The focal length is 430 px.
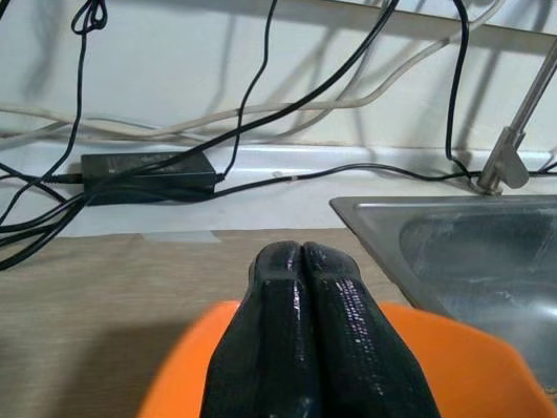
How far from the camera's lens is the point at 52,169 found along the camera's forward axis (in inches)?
16.56

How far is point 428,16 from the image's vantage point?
1.610 feet

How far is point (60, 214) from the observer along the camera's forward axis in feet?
1.202

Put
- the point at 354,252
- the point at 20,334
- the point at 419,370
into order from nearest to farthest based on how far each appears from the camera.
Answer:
1. the point at 419,370
2. the point at 20,334
3. the point at 354,252

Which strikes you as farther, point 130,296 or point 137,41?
point 137,41

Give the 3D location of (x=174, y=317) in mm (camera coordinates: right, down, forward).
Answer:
(-76, 80, 306)

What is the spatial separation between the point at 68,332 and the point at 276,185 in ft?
0.979

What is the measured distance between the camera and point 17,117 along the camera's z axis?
16.14 inches

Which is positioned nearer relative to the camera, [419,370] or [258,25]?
[419,370]

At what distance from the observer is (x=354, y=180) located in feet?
1.878

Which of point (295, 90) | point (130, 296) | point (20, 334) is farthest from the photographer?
point (295, 90)

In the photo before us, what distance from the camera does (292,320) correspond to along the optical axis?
0.221 feet

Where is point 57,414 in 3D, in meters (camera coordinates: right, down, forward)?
(-0.124, 0.115, 0.229)

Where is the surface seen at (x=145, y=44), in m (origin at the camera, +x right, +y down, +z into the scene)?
(-0.134, -0.164, 0.427)

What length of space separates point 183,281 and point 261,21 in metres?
0.286

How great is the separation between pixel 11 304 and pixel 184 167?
21.4 cm

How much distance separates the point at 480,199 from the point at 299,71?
30.3 cm

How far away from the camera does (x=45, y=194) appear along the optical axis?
40.0 cm

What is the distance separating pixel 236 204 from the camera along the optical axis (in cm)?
46.7

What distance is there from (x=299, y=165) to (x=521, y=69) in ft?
1.133

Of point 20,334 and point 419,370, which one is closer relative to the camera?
point 419,370

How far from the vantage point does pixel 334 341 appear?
65mm

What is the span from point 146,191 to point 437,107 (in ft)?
1.342
